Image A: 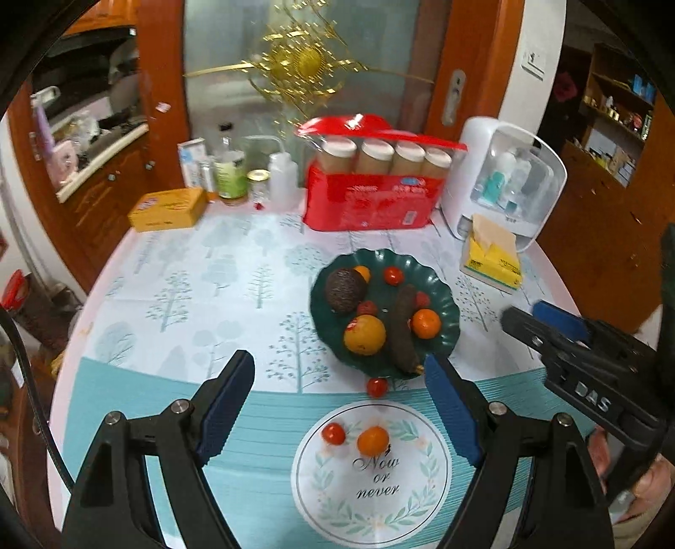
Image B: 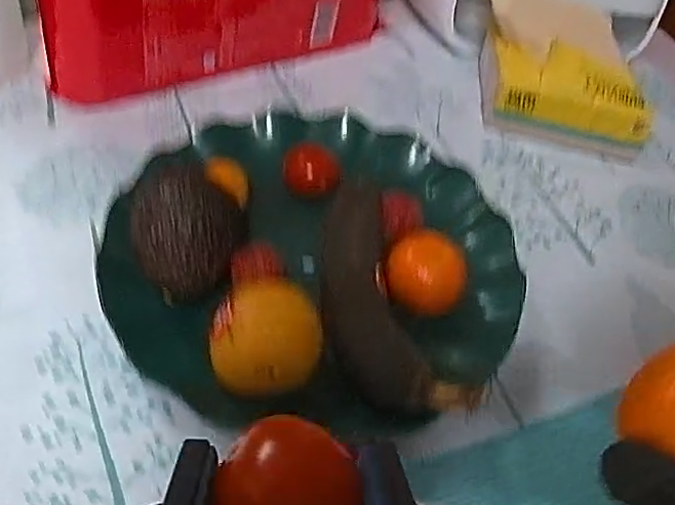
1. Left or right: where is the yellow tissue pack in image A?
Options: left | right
right
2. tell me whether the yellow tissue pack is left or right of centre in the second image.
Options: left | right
right
